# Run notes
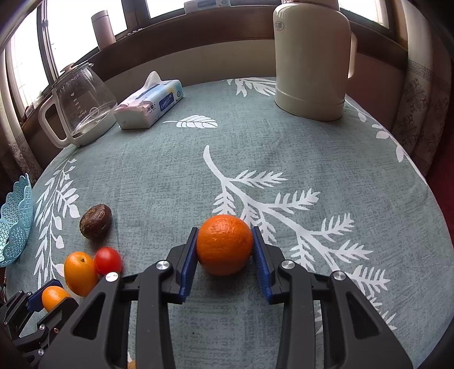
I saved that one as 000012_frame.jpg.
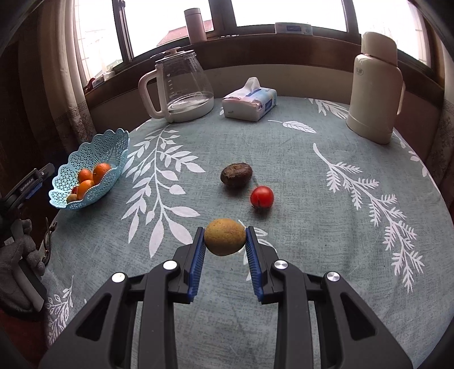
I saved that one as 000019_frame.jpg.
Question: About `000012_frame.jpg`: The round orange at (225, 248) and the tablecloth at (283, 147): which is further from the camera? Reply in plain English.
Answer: The farther one is the tablecloth.

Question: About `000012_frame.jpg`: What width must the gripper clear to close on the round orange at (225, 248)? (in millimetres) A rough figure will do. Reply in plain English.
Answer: I'd put it at 33 mm.

